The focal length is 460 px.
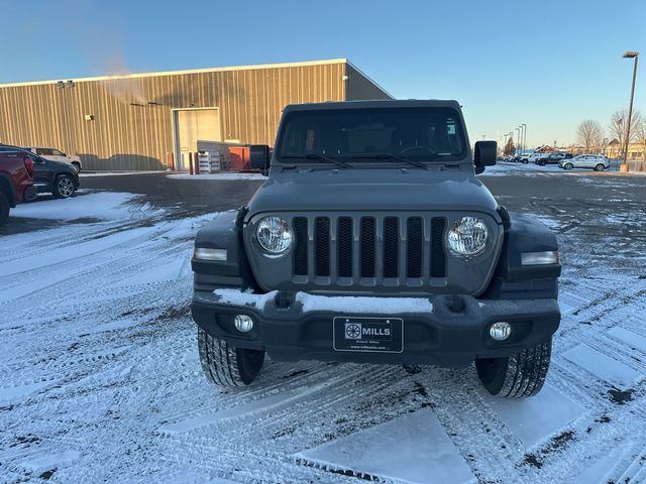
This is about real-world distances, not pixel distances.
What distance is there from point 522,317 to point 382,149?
1.83 meters

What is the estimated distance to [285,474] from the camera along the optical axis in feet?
7.60

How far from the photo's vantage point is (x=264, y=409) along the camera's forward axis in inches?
113

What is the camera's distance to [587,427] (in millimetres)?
2666

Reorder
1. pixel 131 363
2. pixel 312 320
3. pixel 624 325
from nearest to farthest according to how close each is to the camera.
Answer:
pixel 312 320
pixel 131 363
pixel 624 325

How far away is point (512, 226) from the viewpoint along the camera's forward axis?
106 inches

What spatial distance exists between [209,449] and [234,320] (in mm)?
707

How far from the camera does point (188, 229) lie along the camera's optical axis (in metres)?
9.05

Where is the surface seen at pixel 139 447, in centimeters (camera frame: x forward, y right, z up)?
(252, -100, -112)

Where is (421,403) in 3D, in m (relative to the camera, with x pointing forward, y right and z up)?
(2.93, 0.63, -1.03)

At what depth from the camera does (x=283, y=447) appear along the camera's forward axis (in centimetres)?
253

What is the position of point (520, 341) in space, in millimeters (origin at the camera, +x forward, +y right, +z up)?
(2428, 1040, -524)

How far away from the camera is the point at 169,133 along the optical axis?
127 ft

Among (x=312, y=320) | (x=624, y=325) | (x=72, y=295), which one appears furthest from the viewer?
(x=72, y=295)

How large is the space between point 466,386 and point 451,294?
0.99 metres

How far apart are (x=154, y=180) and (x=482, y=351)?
2425 cm

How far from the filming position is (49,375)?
3.30 metres

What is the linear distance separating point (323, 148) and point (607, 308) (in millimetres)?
3272

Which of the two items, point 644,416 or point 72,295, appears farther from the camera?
point 72,295

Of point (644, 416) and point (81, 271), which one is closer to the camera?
point (644, 416)

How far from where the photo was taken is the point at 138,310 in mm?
4668

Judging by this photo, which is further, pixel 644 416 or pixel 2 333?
pixel 2 333

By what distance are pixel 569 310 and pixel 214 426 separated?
11.9 ft
